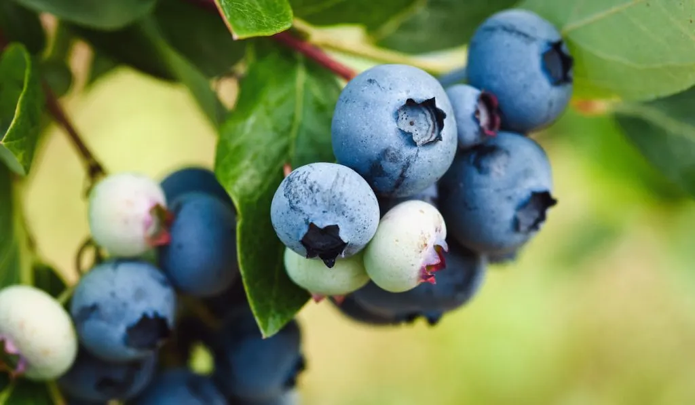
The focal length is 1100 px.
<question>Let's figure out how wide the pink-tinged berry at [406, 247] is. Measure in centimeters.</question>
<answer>~1.1 cm</answer>
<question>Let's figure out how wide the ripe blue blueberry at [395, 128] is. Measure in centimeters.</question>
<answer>~1.5 cm</answer>
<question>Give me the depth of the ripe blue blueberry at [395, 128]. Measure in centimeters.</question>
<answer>~12.8 cm</answer>
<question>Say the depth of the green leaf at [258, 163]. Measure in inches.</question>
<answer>~5.8 in</answer>
